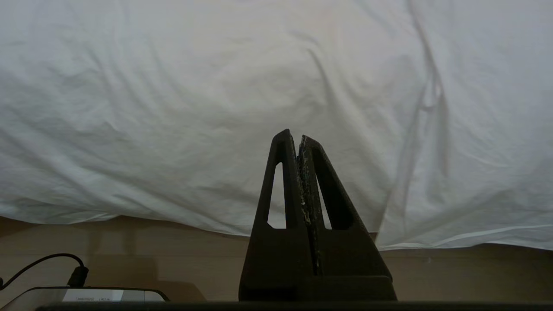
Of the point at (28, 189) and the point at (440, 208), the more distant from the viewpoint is the point at (28, 189).
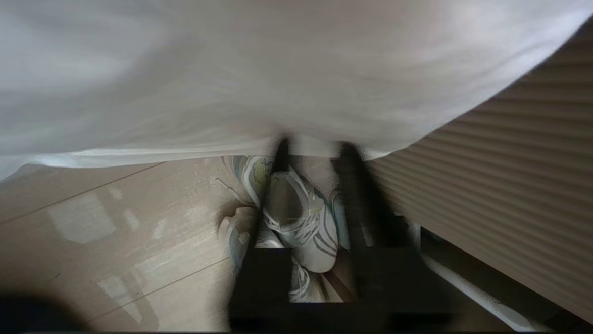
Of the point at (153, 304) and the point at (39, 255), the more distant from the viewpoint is the point at (153, 304).
